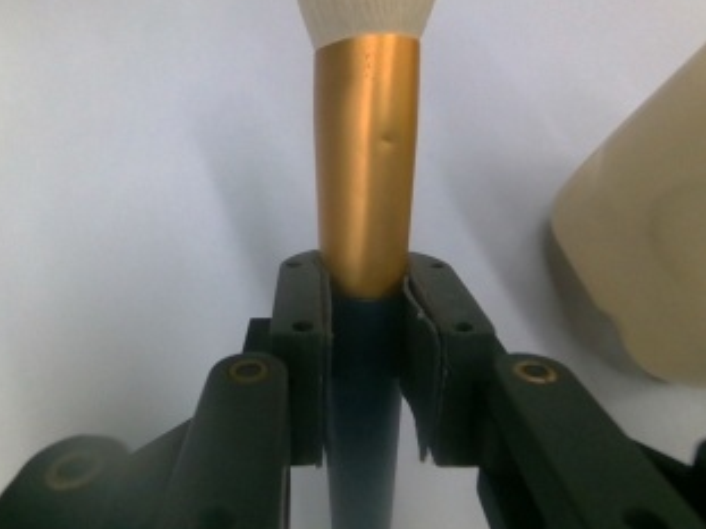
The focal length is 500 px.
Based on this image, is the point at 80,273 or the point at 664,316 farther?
the point at 80,273

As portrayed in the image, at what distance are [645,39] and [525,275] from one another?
13.2cm

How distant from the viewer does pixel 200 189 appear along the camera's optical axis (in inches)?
7.49

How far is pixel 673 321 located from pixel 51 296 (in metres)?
0.203

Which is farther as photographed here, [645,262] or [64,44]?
[64,44]

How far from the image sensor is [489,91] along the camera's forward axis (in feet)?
0.707

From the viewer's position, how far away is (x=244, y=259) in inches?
7.18

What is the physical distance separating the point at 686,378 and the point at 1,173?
257mm

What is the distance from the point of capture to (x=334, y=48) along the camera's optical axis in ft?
0.244

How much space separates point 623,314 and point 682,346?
2.1 centimetres

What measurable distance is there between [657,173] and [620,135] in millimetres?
22

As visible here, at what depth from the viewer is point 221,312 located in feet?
0.575

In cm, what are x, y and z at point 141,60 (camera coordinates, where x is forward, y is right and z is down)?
(20.8, -9.2, -8.9)

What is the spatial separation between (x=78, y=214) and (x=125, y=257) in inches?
1.08

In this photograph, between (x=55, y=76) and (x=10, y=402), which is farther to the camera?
(x=55, y=76)

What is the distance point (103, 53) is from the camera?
0.682 feet

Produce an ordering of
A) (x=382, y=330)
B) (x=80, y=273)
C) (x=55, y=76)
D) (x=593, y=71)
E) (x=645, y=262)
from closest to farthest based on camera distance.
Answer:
(x=382, y=330), (x=645, y=262), (x=80, y=273), (x=55, y=76), (x=593, y=71)

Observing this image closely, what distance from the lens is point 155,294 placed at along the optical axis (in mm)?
175

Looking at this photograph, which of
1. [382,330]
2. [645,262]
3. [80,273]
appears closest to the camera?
[382,330]

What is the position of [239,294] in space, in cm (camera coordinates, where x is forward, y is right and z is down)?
(17.8, -4.2, 1.1)

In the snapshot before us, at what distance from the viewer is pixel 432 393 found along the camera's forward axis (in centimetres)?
7.5

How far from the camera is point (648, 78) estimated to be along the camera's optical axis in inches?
8.80

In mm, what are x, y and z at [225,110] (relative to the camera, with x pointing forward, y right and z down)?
(203, -54, -65)
